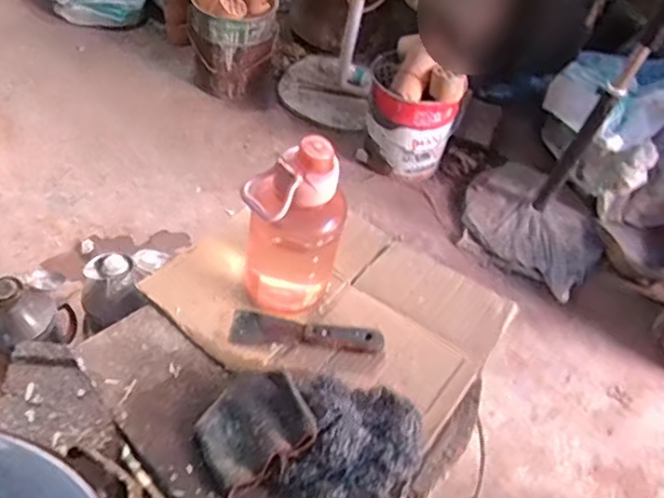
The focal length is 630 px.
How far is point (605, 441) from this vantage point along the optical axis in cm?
159.3

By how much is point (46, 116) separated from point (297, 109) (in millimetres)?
888

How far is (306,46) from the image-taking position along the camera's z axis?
8.977 ft

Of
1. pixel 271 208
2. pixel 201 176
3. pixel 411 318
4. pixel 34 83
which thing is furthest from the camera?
pixel 34 83

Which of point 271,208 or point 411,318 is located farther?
point 411,318

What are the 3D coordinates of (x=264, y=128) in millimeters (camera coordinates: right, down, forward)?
(-245, -439, 2252)

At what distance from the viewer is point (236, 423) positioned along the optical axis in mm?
674

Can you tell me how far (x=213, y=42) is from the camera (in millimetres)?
2158

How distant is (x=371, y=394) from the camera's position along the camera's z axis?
71.1 centimetres

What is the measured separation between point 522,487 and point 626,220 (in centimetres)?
96.0

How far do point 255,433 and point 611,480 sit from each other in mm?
1194

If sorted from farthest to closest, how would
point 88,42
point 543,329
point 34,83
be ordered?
point 88,42
point 34,83
point 543,329

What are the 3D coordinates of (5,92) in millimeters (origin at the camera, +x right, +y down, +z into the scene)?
(-1177, -564, 2201)

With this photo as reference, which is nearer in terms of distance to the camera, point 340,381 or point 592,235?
point 340,381

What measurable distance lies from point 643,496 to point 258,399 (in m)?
1.239

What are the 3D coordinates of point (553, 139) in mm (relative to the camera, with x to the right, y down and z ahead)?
(820, -409, 2315)

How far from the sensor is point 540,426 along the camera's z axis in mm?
1596

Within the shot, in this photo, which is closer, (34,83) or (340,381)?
(340,381)

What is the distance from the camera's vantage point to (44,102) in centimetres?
220.6

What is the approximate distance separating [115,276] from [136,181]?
80.5 centimetres

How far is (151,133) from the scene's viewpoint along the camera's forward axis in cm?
212.4

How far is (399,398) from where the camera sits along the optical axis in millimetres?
694

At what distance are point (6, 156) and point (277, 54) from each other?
3.803 feet
